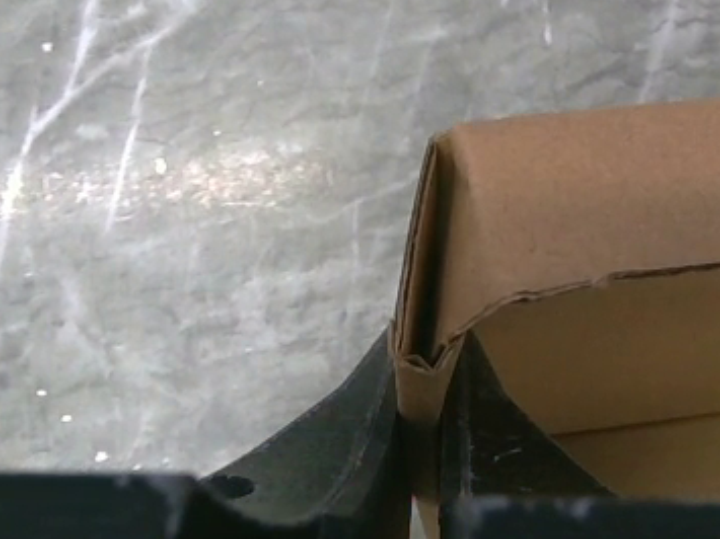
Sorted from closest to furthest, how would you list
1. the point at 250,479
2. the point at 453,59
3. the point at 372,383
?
the point at 250,479, the point at 372,383, the point at 453,59

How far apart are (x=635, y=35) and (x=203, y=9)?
0.456ft

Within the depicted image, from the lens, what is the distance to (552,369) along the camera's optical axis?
19.8 centimetres

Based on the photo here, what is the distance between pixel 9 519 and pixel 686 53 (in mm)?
260

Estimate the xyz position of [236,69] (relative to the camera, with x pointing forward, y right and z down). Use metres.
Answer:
(0.253, -0.038, -0.062)

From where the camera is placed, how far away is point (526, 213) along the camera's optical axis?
0.095m

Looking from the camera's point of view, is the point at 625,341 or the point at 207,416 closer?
the point at 625,341

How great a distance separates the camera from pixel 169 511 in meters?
0.035

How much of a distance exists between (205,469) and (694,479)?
14.4 cm

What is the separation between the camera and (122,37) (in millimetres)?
254

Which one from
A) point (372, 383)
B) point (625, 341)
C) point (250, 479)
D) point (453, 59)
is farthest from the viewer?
point (453, 59)

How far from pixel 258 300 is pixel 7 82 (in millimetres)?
101

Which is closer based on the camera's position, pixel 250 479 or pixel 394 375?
pixel 250 479

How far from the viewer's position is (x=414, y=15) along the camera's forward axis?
25.2cm

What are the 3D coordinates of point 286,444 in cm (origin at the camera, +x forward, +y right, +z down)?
(9.2, -0.8, 2.0)

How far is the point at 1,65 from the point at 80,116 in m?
0.028

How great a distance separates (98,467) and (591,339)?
15.5cm

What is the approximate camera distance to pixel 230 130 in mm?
253

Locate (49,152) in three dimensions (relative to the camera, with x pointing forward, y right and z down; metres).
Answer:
(0.254, -0.093, -0.036)

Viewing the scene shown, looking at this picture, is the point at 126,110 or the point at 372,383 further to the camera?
the point at 126,110

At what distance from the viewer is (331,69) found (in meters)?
0.252

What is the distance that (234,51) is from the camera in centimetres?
25.3

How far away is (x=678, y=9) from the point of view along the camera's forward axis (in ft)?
0.822
